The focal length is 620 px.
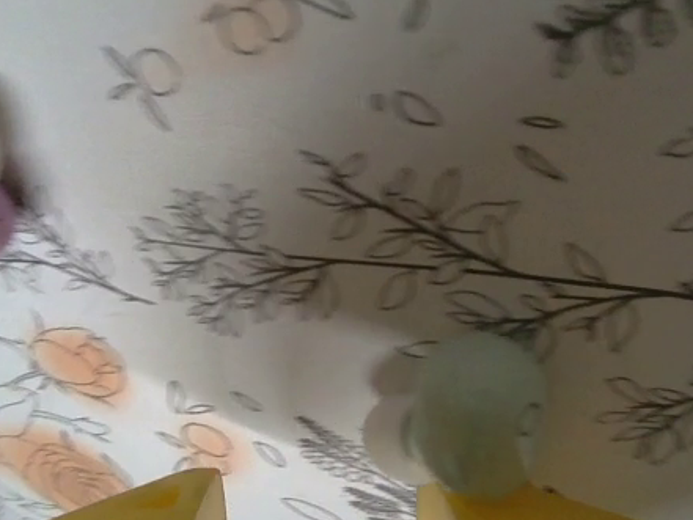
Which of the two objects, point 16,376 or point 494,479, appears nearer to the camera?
point 494,479

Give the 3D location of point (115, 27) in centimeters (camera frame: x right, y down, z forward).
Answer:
(-2.7, -2.7, 6.9)

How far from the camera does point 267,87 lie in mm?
69

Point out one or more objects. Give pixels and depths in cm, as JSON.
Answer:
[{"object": "floral cloth", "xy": [436, 73], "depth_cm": 6.3}, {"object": "loose mint earbud", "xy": [475, 410], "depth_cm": 7.5}]

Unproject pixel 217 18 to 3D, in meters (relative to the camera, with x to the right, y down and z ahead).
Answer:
(-0.014, -0.026, 0.066)

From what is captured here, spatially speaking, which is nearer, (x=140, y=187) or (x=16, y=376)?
(x=140, y=187)

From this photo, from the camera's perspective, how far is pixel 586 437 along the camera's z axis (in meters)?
0.084

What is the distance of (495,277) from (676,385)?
1.02 inches

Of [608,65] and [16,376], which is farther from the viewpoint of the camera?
[16,376]

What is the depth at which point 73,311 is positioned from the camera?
0.098m

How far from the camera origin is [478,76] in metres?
0.062

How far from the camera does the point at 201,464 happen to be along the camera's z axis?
111mm

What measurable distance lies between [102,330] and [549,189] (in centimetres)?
7.2

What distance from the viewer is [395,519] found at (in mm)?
104

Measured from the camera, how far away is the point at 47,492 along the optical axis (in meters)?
0.132

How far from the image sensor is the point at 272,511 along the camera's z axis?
11.3 centimetres
